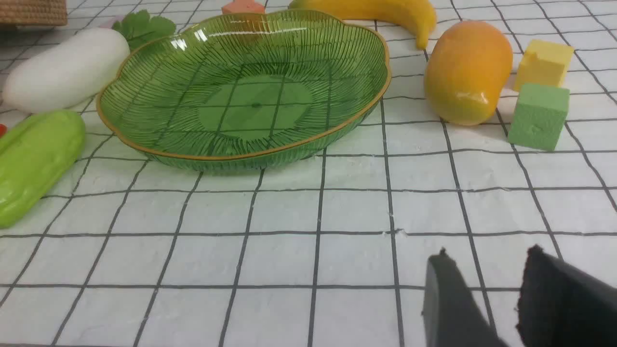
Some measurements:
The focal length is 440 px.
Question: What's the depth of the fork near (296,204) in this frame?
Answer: no fork visible

